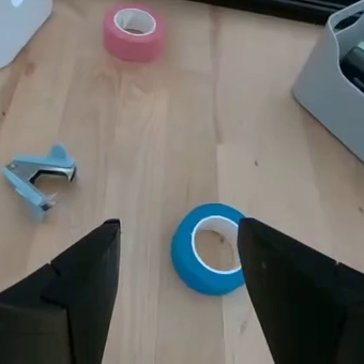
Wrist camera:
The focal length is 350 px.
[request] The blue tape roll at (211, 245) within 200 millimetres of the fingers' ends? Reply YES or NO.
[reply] YES
